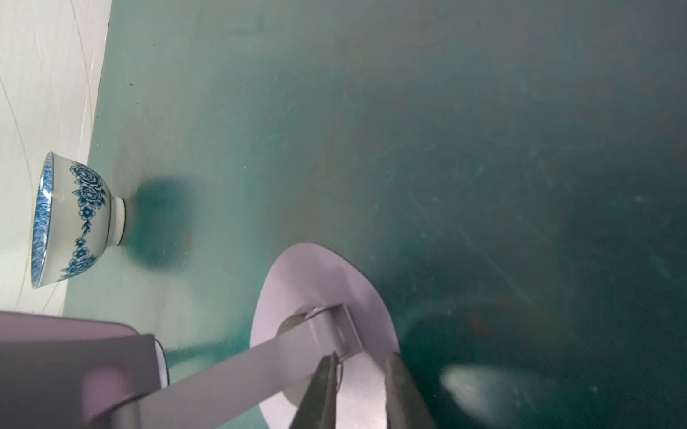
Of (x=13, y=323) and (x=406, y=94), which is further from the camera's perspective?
(x=406, y=94)

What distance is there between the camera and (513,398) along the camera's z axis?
79 millimetres

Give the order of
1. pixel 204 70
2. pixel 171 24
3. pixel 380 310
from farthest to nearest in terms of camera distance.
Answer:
1. pixel 171 24
2. pixel 204 70
3. pixel 380 310

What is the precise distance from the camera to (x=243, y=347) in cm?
16.3

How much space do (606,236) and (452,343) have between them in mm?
49

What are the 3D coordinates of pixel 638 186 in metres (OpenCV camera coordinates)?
(0.069, -0.006, 0.065)

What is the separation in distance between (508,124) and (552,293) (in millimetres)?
45

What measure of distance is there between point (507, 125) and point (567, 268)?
40 millimetres

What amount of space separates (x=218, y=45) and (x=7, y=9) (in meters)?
0.427

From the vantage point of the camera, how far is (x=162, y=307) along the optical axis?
23.9 centimetres

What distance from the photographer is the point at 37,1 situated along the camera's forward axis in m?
0.424

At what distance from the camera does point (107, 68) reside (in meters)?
0.463

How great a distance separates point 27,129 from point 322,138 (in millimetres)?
552

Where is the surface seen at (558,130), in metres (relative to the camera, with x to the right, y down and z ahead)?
(0.058, -0.021, 0.076)

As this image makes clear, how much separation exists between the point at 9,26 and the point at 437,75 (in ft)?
1.985

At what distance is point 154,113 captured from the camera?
0.295m

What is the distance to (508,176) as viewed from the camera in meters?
0.083

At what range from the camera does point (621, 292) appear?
2.59 inches

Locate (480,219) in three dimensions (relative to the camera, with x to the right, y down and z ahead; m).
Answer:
(0.042, 0.001, 0.088)

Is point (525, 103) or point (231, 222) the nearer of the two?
point (525, 103)

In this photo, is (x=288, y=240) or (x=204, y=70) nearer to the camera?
(x=288, y=240)

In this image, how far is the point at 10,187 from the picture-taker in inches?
17.84

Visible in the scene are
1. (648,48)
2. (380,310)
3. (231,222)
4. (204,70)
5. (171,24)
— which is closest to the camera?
(648,48)
